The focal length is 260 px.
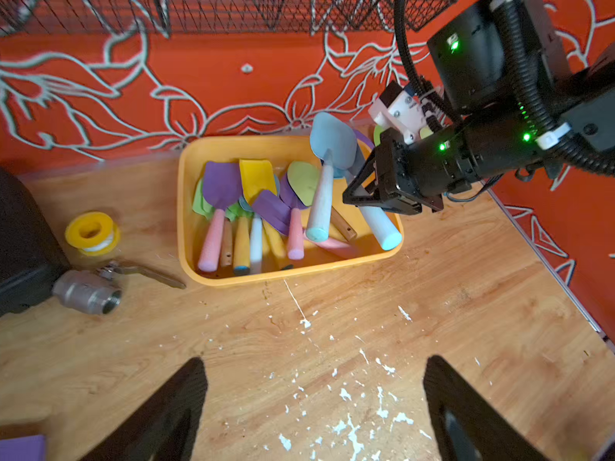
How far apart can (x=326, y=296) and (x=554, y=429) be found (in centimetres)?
41.1

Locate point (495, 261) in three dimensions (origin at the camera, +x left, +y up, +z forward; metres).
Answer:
(-0.400, -0.062, 0.541)

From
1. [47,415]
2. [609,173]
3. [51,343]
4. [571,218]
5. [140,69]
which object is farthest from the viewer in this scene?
[571,218]

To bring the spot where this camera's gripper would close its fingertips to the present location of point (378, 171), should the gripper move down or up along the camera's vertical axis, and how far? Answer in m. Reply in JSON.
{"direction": "up", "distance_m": 0.108}

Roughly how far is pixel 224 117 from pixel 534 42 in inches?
19.03

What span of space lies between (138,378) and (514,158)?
47.6 centimetres

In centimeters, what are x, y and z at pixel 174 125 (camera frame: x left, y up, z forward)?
(24.9, 18.6, 48.6)

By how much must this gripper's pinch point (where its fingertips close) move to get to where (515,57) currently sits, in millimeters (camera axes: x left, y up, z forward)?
(-143, 162, 77)

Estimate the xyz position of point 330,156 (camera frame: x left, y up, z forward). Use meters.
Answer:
(-0.032, 0.093, 0.345)

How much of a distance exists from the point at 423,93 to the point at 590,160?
167 millimetres

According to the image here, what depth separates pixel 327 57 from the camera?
19.92 inches

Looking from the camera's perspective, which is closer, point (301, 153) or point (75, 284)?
point (75, 284)

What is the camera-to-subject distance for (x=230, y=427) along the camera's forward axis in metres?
0.339

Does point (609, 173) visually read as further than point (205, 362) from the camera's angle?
No

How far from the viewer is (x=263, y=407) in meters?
0.354

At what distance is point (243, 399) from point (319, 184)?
0.936ft

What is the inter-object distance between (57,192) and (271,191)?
346 millimetres

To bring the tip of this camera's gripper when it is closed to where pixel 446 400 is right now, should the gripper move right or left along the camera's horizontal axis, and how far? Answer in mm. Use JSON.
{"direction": "right", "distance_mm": 40}

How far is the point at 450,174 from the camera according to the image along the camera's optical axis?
24.7 cm

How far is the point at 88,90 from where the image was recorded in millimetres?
387

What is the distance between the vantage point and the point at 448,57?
0.210 metres

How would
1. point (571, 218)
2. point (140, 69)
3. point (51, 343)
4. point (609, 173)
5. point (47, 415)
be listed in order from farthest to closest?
point (571, 218) > point (140, 69) > point (51, 343) > point (47, 415) > point (609, 173)

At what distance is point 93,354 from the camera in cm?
34.5

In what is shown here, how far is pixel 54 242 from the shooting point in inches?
14.54

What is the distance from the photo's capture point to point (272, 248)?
0.435 m

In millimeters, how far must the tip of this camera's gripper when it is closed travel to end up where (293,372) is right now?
318

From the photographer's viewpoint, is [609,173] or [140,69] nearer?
[609,173]
